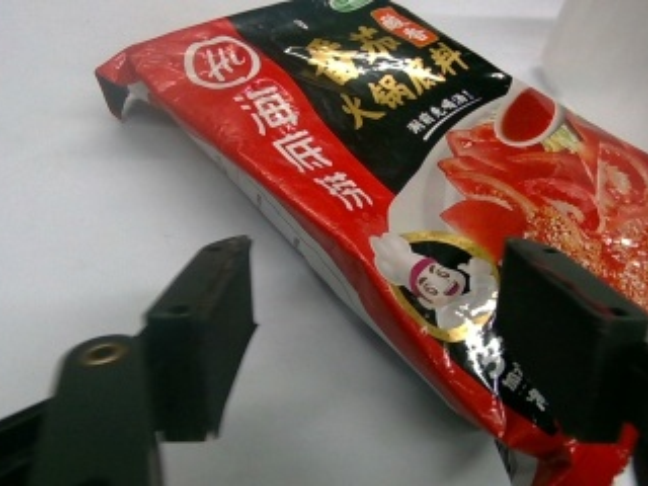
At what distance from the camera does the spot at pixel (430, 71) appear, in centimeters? In this image, the depth of the spot at pixel (430, 71) is roughly 19.5 cm.
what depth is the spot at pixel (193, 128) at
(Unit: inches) Seen from the camera, the spot at pixel (193, 128) lies at a depth of 6.0 in.
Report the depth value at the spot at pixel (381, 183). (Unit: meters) From where the picture was taken, the spot at pixel (381, 183) is about 0.159 m away.
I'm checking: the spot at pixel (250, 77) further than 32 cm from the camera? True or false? false
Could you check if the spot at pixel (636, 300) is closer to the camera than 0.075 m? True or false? false
